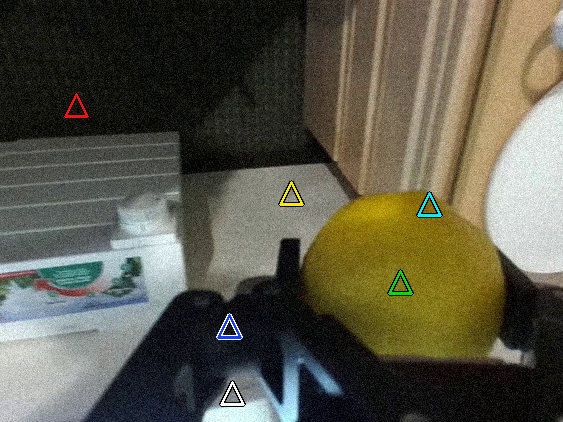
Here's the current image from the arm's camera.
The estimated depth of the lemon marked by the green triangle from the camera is 12.2 cm.
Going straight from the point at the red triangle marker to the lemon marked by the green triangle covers 109.8 cm.
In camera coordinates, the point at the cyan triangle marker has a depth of 13.9 cm.
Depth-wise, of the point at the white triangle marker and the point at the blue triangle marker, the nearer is the point at the blue triangle marker.
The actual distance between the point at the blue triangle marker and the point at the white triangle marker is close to 42.7 cm.
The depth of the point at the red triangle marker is 105.4 cm.
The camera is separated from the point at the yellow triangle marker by 96.1 cm.
